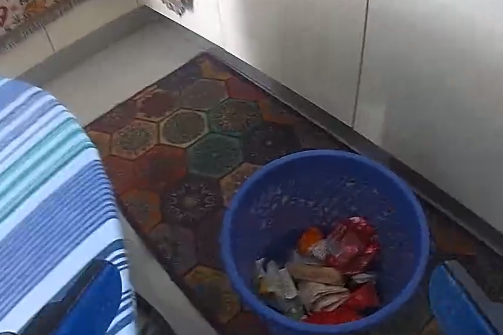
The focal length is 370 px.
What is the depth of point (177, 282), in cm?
64.4
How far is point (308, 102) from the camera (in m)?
0.842
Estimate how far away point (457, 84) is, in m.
0.476
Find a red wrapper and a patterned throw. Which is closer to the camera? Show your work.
Red wrapper: pixel (353, 245), depth ≈ 55.6 cm
Patterned throw: pixel (181, 146), depth ≈ 84.8 cm
Compare the depths: 55.6 < 84.8
Closer: red wrapper
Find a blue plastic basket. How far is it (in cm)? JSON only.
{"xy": [309, 187], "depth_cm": 53.5}
